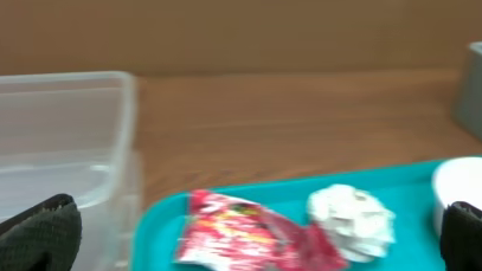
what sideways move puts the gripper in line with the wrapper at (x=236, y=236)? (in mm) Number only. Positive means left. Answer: +20
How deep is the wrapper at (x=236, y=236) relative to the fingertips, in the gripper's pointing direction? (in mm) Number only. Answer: 151
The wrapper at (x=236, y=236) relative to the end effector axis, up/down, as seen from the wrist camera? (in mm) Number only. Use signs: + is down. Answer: +176
